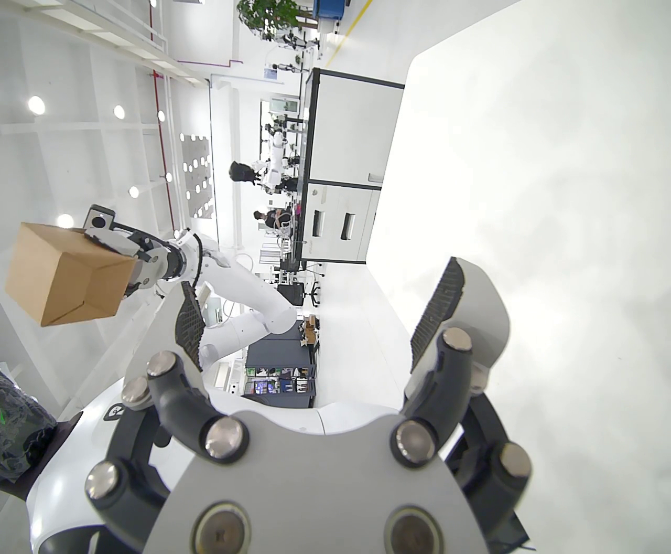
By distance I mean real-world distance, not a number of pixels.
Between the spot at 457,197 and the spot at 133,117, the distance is 24 feet.
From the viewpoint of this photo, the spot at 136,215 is 18 feet away.
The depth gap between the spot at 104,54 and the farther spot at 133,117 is 3 feet.
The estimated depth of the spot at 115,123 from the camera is 16 feet.
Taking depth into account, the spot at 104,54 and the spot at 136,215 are 11 feet apart.
